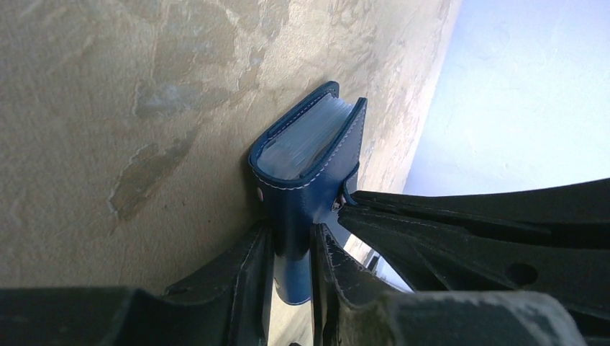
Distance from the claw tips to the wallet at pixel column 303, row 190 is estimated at 3.8 cm.
